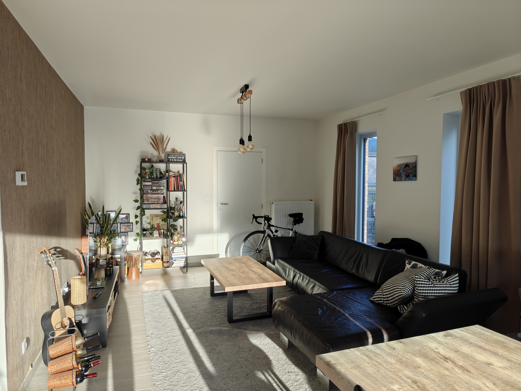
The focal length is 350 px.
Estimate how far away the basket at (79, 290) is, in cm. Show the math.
Edges: (78, 275), (78, 304)
Physical size ≈ 26.5 cm
Size in pixels = 304 − 275 = 29 px
Distance = focal length × physical size ÷ size in pixels = 350 × 26.5 ÷ 29 = 319.8 cm
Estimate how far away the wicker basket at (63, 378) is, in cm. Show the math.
Edges: (47, 380), (75, 377)
Physical size ≈ 19.5 cm
Size in pixels = √((75 − 47)² + (380 − 377)²) = 28 px
Distance = focal length × physical size ÷ size in pixels = 350 × 19.5 ÷ 28 = 243.8 cm
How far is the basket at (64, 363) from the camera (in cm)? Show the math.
Edges: (47, 368), (75, 359)
Physical size ≈ 20.2 cm
Size in pixels = √((75 − 47)² + (368 − 359)²) = 29 px
Distance = focal length × physical size ÷ size in pixels = 350 × 20.2 ÷ 29 = 243.8 cm
